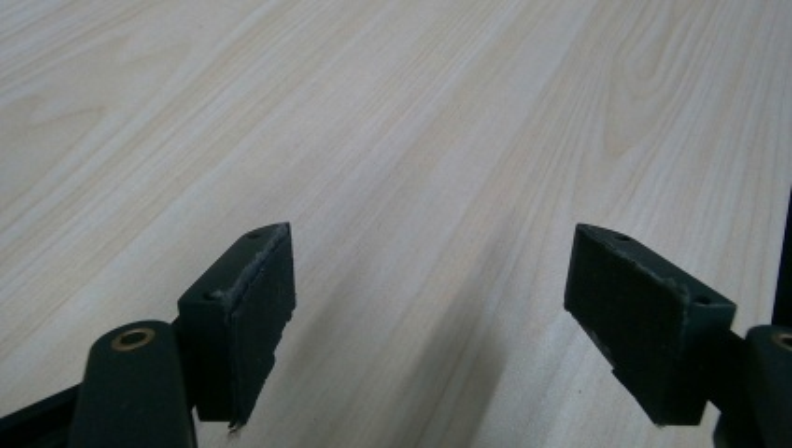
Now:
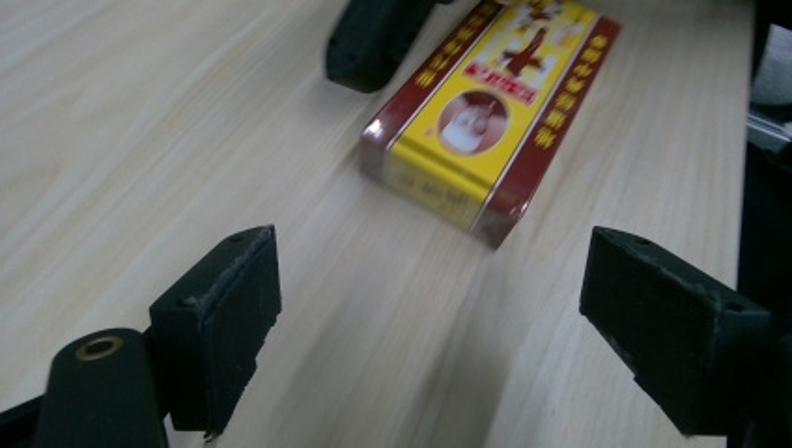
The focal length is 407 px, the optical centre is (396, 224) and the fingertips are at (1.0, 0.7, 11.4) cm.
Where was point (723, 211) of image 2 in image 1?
[771, 210]
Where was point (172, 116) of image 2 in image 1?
[217, 66]
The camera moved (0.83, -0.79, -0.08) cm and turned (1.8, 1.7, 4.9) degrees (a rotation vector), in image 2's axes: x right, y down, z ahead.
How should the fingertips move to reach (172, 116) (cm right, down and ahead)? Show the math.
Same point in image 1: (217, 66)
Lens distortion: small
With the camera's turn undone = (217, 66) rotated by (-1.8, -1.7, -4.9) degrees = (192, 95)
Shift in y = 95 - 116 = -21 px
Pixels from centre = 95 - 224 = -129 px
Depth = (focal length × move down - pixels from centre × move ahead) / shift = (407 × (-0.79) - (-129) × (-0.08)) / (-21) = (-321.53 - 10.32) / (-21) = -331.85 / (-21) = 15.8 cm
Right of the camera = (x - centre x) × depth / focal length = (172 - 396) × 15.8 / 407 = -8.7 cm
Down from the camera = (y - centre y) × depth / focal length = (116 - 224) × 15.8 / 407 = -4.2 cm
Offset = (right, down, depth) - fingertips = (-8.7, -4.2, 15.8) - (1.0, 0.7, 11.4) = (-9.7, -4.9, 4.4) cm
Is that point where the fingertips would close? no
